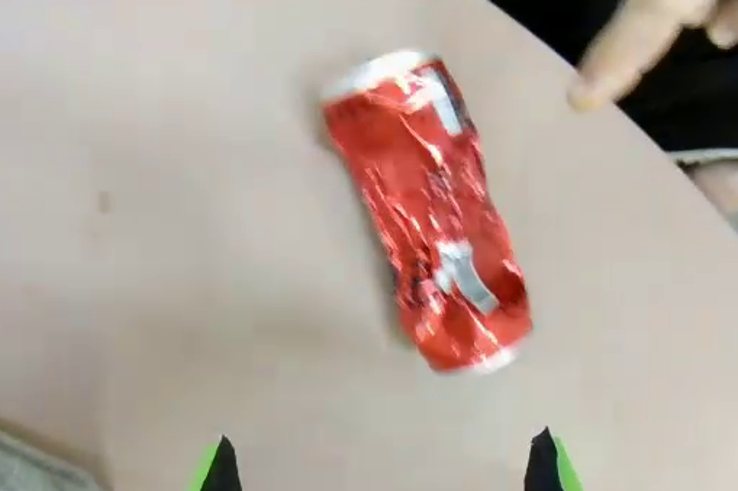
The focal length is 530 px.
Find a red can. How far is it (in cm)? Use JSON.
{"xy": [431, 213], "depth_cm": 20.0}
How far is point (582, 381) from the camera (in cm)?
29.1
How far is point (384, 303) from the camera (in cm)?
23.9
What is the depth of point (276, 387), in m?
0.228
